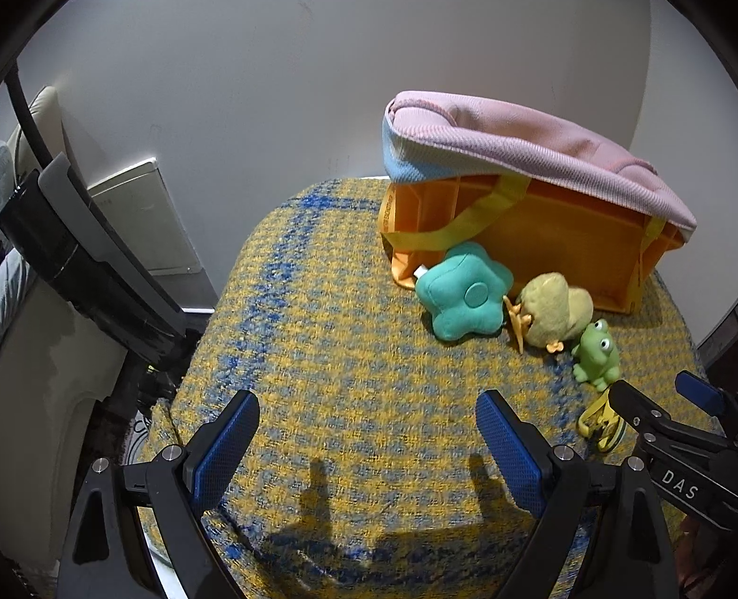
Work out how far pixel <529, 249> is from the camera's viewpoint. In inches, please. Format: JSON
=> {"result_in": 8.2}
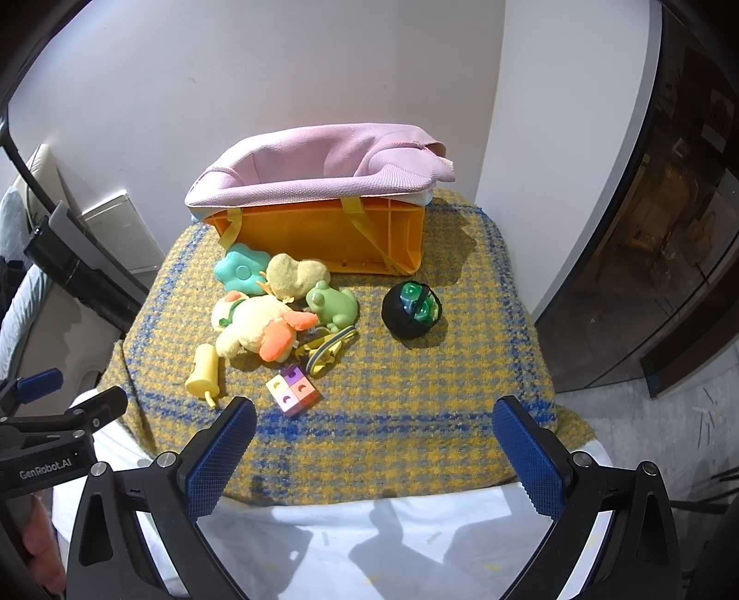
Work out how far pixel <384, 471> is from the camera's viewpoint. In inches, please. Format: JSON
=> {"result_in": 9.6}
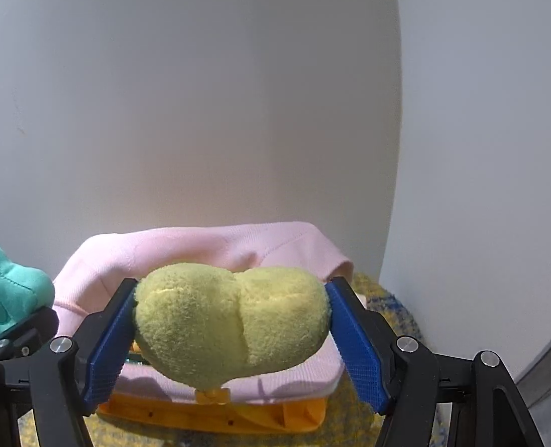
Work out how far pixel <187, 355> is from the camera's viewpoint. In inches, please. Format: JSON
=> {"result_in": 3.7}
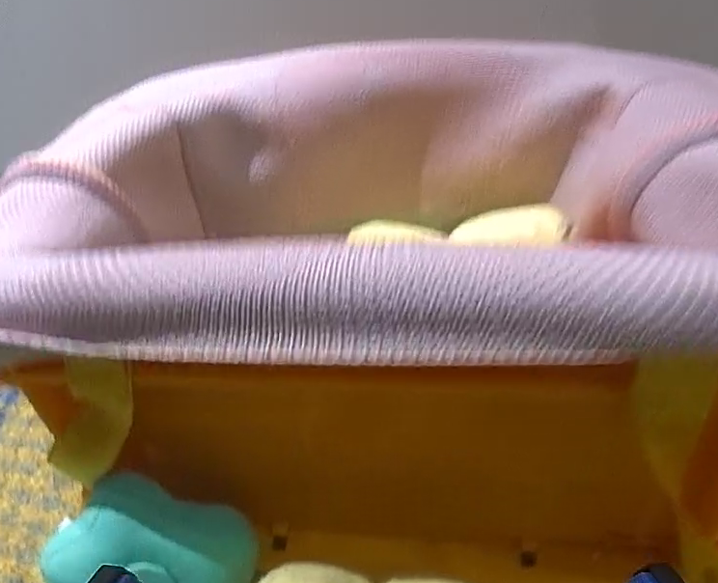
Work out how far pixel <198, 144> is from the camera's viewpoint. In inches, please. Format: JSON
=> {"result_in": 9.9}
